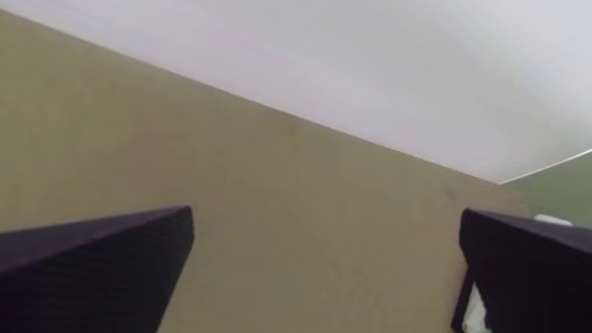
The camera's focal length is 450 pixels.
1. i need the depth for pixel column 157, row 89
14.9 inches
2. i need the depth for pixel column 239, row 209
15.8 inches
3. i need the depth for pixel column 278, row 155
17.7 inches
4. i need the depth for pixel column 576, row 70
24.8 inches
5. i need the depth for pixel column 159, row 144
14.4 inches
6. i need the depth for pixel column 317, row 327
16.4 inches
